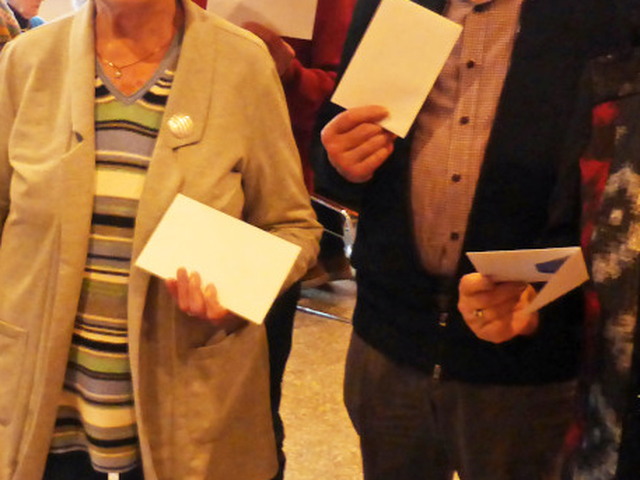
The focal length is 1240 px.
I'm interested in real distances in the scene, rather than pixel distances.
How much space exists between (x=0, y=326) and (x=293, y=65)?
0.84 meters

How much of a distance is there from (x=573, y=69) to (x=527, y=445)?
57 centimetres

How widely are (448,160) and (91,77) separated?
22.3 inches

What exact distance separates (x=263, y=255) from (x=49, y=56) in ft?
1.42

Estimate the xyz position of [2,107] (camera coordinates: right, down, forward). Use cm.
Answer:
(-46, -20, 176)

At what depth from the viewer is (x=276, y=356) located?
2313 millimetres

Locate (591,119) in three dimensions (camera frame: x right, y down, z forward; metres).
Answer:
(0.33, -0.15, 1.60)

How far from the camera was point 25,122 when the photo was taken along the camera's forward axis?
1749 millimetres

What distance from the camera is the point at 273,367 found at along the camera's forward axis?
2.30 metres

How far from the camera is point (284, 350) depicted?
234 cm

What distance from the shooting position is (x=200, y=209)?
5.42 feet

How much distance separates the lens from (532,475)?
1963 millimetres

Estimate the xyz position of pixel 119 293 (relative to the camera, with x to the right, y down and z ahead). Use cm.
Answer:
(-28, 8, 173)

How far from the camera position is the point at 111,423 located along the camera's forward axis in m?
1.74

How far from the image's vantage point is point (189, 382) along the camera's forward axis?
5.82 feet

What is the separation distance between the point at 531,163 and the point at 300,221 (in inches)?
13.6

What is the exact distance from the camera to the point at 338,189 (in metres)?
2.06

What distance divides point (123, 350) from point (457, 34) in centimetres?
66
